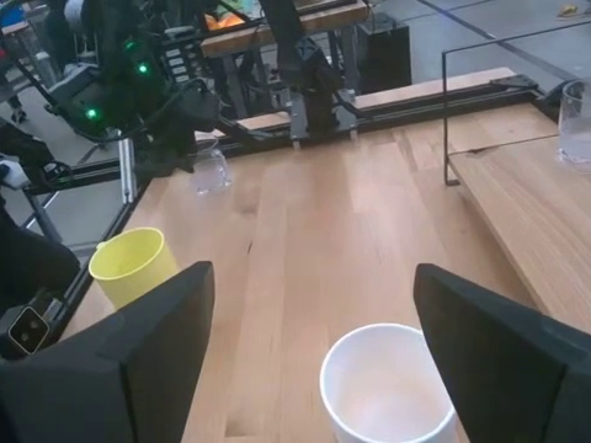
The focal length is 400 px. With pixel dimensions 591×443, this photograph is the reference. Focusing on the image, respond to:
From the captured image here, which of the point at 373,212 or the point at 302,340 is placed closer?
the point at 302,340

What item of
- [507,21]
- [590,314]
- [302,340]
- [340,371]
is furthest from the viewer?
[507,21]

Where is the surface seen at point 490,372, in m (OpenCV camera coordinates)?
(0.037, 0.029, 0.077)

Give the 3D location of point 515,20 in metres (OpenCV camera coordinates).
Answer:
(1.928, -1.767, 3.522)

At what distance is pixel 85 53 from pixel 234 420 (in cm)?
42.8

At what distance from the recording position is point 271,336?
1.355 ft

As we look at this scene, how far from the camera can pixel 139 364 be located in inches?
2.35

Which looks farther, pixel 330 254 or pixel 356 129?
pixel 356 129

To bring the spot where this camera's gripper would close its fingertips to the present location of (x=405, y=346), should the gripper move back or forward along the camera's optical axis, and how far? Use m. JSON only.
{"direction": "forward", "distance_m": 0.174}

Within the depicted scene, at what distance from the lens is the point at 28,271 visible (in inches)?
20.36

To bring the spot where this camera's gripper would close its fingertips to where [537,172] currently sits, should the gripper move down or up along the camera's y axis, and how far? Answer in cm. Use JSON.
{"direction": "up", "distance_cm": 7.4}

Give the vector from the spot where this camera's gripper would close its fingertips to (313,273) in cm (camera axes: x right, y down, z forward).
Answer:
(1.5, 4.4, 36.7)

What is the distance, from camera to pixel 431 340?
0.098m

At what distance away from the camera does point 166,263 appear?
430 millimetres

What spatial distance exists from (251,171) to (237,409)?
44.6cm

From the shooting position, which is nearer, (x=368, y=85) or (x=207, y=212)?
(x=207, y=212)

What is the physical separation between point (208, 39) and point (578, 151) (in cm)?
176.8

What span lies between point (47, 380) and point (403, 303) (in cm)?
40.4

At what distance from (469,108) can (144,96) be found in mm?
547

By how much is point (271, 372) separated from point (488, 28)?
3989 millimetres

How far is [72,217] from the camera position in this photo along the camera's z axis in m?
0.734

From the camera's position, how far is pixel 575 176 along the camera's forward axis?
450 millimetres

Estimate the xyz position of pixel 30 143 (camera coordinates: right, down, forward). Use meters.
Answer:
(-0.520, -0.153, 0.753)

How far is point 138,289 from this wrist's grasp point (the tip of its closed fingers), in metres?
0.348

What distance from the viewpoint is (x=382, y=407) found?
0.314 meters

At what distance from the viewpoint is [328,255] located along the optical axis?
1.632 feet

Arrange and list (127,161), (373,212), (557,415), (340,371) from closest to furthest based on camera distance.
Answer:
1. (557,415)
2. (340,371)
3. (373,212)
4. (127,161)
